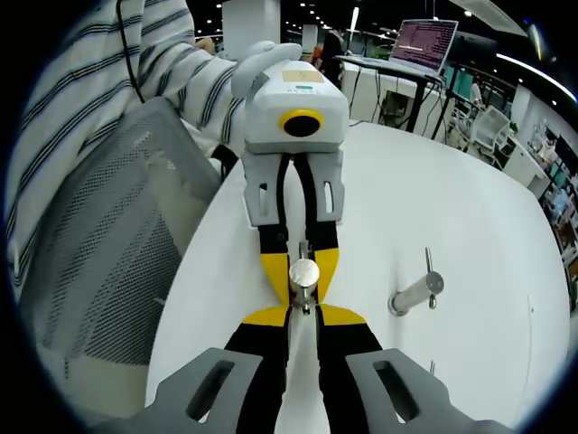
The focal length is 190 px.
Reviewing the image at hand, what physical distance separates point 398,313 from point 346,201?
0.154 metres

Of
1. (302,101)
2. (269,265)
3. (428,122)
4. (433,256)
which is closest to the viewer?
(302,101)

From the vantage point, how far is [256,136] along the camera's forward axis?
0.119m

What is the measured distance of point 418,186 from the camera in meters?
0.274

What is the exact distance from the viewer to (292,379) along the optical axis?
0.403 ft

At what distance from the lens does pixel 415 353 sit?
128 mm

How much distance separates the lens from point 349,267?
0.191 meters

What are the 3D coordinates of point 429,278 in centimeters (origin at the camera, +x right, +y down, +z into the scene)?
(9.9, 4.2, 11.5)

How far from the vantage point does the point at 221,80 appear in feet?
0.535

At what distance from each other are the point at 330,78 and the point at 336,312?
12.545ft

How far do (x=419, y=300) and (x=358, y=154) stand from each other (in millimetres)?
273

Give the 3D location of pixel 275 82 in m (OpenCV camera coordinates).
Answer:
(-0.012, -0.080, 0.089)

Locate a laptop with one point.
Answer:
(424, 41)

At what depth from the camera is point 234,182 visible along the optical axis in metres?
0.271

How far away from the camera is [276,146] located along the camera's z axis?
0.438ft

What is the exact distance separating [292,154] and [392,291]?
6.58 inches

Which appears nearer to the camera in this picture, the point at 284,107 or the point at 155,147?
the point at 284,107

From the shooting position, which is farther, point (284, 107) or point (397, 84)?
point (397, 84)
